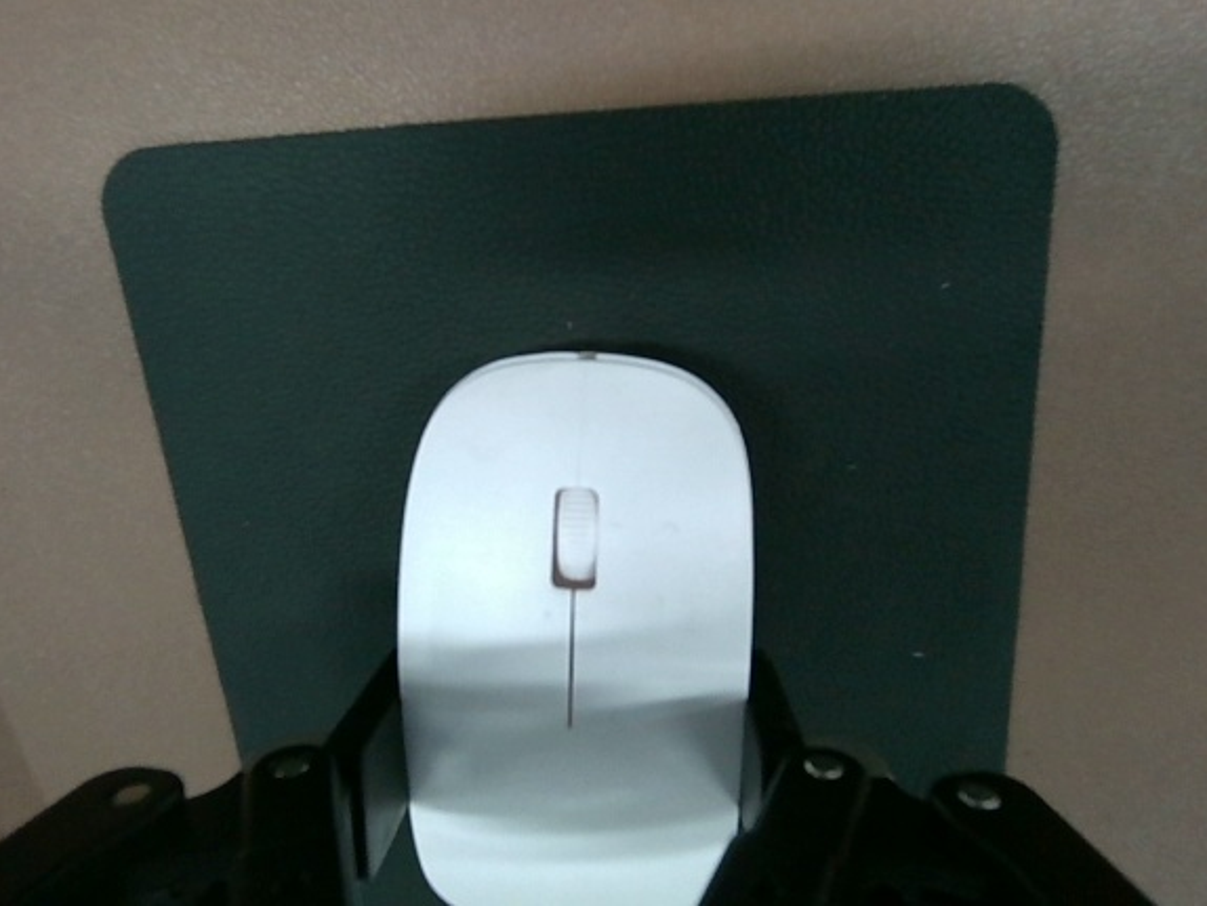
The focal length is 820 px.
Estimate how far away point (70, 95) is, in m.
0.136
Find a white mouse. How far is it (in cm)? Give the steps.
Pixel: (577, 558)
Endpoints: (398, 629), (751, 629)
Span in pixels = 751 - 398 = 353 px
True span: about 5.2 cm
Distance from the camera = focal length * true span / span in pixels = 820 * 5.2 / 353 = 12.1 cm
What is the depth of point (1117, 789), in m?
0.177
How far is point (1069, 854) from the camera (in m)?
0.096
